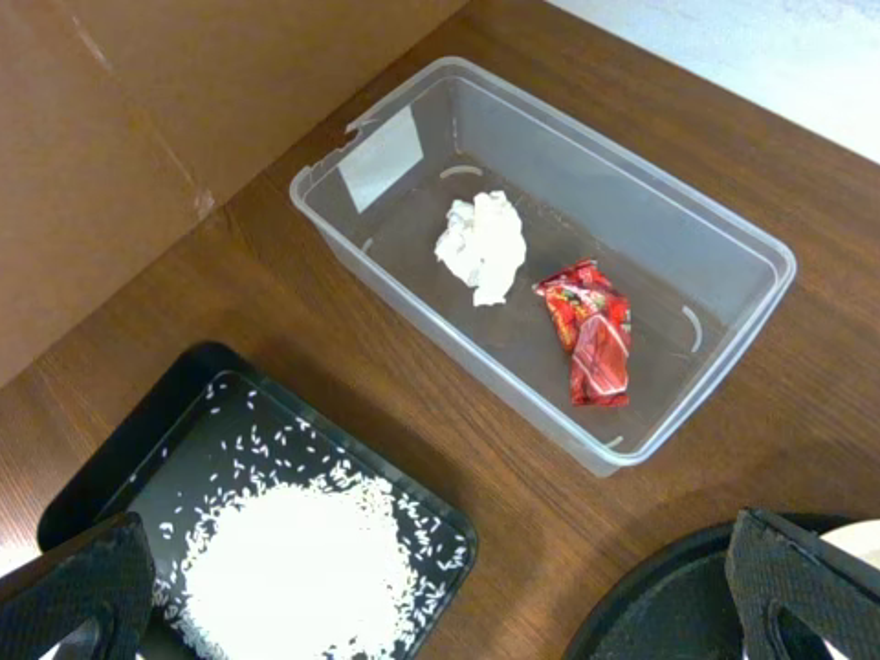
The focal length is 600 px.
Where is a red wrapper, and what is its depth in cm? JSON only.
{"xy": [587, 305], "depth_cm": 45.0}
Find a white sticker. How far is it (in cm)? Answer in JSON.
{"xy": [389, 154], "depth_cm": 50.2}
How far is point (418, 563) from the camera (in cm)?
40.8
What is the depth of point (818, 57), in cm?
49.7
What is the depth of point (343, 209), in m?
0.501
